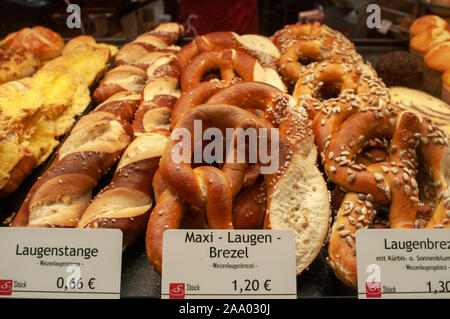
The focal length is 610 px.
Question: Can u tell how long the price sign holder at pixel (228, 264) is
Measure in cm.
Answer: 10.2 centimetres

